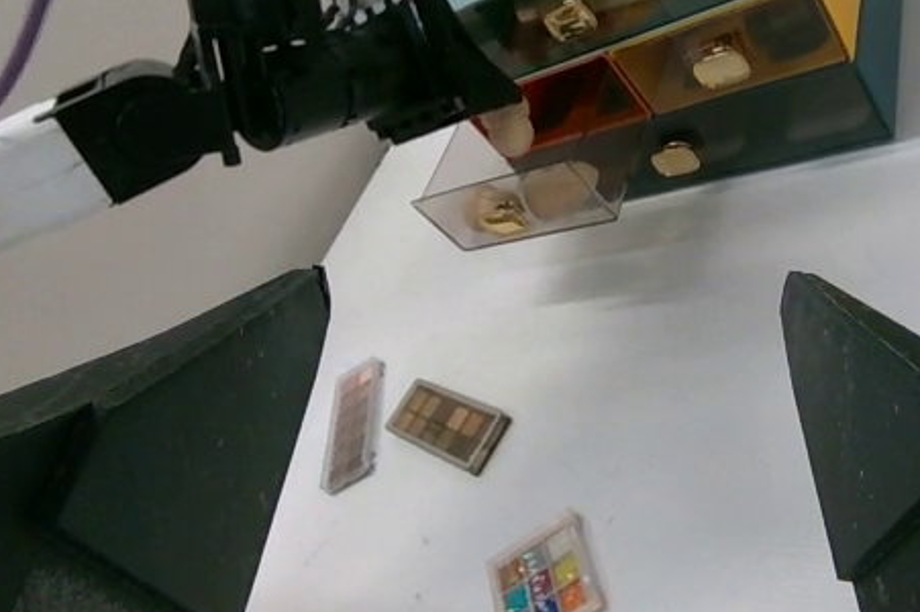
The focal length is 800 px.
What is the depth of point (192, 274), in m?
0.95
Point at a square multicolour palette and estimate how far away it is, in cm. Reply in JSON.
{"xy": [547, 592], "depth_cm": 50.1}
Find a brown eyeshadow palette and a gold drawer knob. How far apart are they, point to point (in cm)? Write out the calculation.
Brown eyeshadow palette: pixel (451, 427), depth ≈ 65.4 cm
Gold drawer knob: pixel (570, 21), depth ≈ 56.9 cm
Difference across the image ≈ 32.9 cm
Depth difference = 65.4 - 56.9 = 8.5 cm
Total distance = √(difference across the image² + depth difference²) = √(32.9² + 8.5²) = 34.0 cm
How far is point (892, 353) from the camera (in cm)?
10.0
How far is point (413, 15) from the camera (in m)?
0.47
